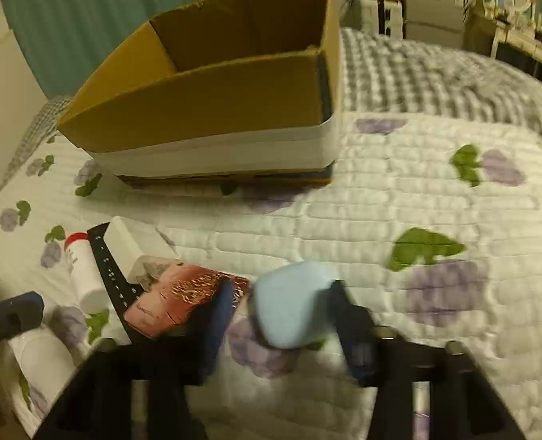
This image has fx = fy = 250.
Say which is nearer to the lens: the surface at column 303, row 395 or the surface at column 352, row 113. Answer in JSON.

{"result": "surface at column 303, row 395"}

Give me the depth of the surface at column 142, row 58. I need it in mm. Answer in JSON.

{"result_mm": 214}

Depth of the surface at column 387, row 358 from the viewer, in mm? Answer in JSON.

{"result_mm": 63}

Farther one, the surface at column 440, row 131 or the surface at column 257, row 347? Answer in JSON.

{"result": "surface at column 440, row 131"}

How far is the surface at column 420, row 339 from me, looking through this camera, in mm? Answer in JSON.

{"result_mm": 103}

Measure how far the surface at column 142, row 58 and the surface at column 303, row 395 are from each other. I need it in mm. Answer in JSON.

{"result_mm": 348}

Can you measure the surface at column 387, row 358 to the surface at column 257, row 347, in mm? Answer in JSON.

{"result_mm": 91}

